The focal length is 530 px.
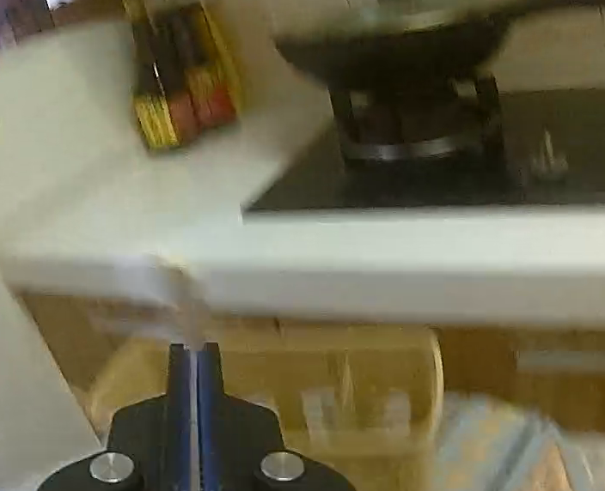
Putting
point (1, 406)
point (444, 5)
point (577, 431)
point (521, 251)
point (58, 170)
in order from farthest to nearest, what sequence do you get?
point (58, 170)
point (1, 406)
point (444, 5)
point (577, 431)
point (521, 251)

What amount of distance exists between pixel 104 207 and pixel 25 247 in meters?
0.13

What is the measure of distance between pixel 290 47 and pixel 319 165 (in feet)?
0.47

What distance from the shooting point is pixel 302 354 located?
296 mm

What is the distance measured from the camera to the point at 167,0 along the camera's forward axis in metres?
0.85

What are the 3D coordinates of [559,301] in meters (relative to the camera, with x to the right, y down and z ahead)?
(0.196, 0.042, 0.364)

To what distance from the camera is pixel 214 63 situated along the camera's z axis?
0.90m

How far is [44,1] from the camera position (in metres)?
0.80

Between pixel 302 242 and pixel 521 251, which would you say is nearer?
pixel 521 251

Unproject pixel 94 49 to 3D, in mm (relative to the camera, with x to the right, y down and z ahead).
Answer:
(-336, -332, 789)

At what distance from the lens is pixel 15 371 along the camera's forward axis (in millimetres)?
648

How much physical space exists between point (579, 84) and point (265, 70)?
0.60 metres

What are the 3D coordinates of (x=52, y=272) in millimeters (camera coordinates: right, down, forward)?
(-298, 34, 584)

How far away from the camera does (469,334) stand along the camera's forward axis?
16.42 inches

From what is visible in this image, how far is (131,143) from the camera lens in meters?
0.88

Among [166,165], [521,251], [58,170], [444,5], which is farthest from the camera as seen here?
[166,165]

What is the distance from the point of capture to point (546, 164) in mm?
458

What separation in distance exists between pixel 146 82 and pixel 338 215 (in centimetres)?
48.7

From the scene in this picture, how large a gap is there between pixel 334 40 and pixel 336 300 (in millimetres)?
269

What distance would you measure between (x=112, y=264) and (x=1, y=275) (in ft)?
0.76

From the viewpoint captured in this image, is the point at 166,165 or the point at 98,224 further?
the point at 166,165

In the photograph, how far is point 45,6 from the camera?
2.618 feet

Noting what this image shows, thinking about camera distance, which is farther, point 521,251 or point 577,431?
point 577,431
